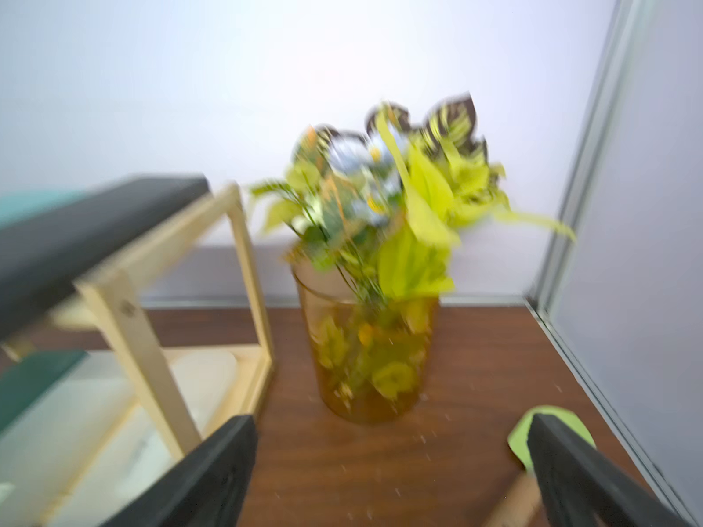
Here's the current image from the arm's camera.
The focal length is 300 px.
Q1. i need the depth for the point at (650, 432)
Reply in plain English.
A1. Close to 32.7 centimeters.

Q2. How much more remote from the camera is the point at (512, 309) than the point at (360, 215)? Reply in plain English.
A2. Roughly 24.1 centimeters farther from the camera.

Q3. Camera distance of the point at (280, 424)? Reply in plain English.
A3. Estimated at 35.6 centimeters.

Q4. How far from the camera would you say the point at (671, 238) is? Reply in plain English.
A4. I'd say 30.2 centimeters.

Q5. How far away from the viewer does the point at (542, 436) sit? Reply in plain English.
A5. Depth: 8.1 centimeters.

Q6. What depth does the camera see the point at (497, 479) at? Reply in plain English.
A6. Somewhere near 28.2 centimeters.

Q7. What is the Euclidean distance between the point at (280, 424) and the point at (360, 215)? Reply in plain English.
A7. Just about 25.0 centimeters.

